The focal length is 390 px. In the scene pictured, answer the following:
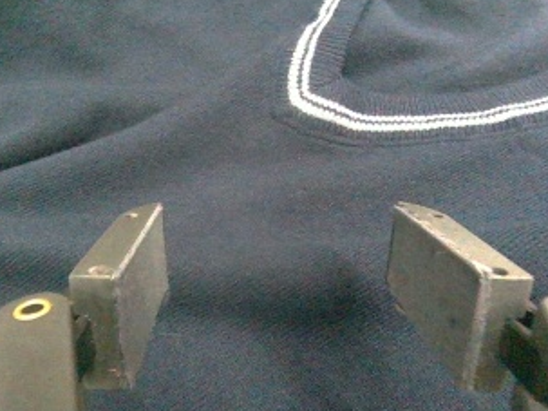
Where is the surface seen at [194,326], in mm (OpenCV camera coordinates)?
(-29, 44, 139)

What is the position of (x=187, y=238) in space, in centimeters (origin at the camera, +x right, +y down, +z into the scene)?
(-3.5, 1.3, 15.6)

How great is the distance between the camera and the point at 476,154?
0.586 feet

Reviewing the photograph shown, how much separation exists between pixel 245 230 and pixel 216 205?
0.017 meters

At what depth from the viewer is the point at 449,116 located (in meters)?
0.189

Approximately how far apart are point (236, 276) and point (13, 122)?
0.140 meters

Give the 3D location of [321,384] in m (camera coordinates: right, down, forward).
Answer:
(0.016, 0.060, 0.133)

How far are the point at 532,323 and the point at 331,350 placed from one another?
7.6 cm

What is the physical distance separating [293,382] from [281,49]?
0.515 feet

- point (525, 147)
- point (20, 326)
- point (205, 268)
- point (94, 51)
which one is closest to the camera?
point (20, 326)

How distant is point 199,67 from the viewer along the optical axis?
0.681 ft

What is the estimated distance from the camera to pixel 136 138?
7.10 inches

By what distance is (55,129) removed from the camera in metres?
0.184

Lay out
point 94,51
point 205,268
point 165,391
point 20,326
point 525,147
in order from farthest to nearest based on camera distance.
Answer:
1. point 94,51
2. point 525,147
3. point 205,268
4. point 165,391
5. point 20,326

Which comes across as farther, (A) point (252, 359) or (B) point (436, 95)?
(B) point (436, 95)

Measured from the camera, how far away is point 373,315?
138 mm

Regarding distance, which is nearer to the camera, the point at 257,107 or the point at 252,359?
the point at 252,359

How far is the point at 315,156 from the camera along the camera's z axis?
7.01 inches

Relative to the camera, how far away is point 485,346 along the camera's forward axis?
7.4 centimetres

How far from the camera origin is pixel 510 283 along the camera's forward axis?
7.1 cm

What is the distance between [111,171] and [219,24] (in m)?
0.113

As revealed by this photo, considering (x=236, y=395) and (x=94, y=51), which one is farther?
(x=94, y=51)

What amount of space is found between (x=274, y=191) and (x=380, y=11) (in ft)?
0.447
